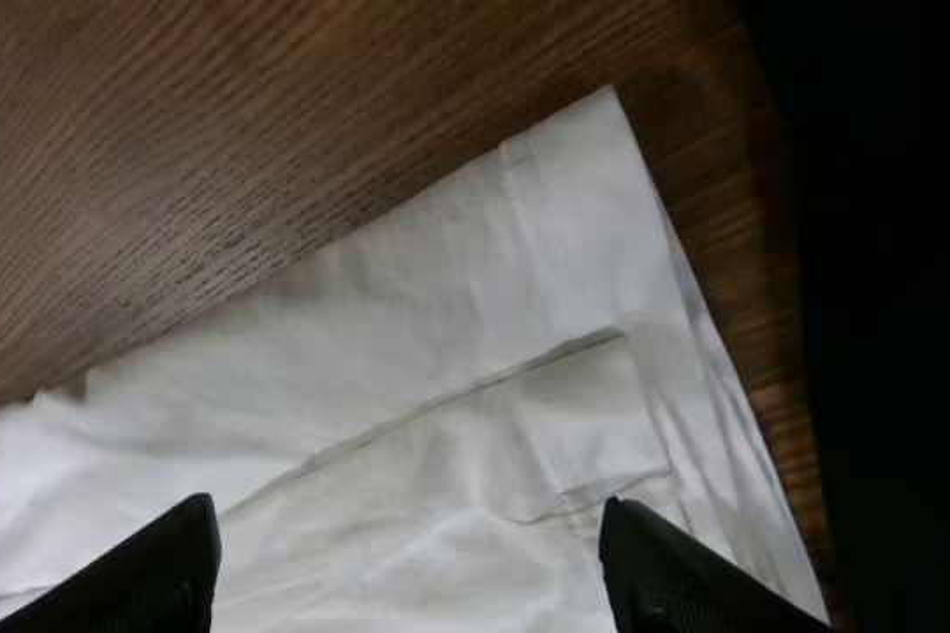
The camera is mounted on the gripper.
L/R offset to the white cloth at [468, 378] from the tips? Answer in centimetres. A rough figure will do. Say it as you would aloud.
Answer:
one centimetre right
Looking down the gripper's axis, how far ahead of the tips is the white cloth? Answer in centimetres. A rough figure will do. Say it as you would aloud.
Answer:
five centimetres
